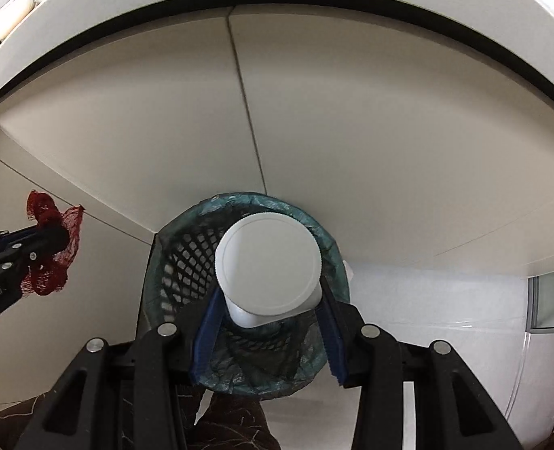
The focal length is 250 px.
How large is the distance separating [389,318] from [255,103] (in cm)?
82.1

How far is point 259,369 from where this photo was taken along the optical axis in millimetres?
314

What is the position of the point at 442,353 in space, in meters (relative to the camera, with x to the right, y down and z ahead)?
(0.054, 0.042, 0.060)

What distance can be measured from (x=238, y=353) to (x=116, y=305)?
504 mm

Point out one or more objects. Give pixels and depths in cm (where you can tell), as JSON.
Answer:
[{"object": "white cap", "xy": [267, 267], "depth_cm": 8.3}, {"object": "red net", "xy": [50, 277]}, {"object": "open bin", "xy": [183, 262], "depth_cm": 37.7}]

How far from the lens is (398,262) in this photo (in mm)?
608

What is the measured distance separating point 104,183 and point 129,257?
357mm

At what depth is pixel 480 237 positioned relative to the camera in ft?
1.105

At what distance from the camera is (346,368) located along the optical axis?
65mm

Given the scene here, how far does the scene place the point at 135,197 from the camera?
44.2cm

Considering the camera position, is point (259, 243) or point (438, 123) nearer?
point (259, 243)

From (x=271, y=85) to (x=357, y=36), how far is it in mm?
69

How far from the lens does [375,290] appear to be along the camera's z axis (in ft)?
2.570

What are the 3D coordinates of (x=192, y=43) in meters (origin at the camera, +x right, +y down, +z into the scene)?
(-0.052, -0.113, 0.119)

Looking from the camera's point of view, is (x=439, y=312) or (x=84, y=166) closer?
(x=84, y=166)

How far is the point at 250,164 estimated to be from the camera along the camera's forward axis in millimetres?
265

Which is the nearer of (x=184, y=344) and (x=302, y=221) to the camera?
(x=184, y=344)

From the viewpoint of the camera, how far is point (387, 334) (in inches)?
2.88
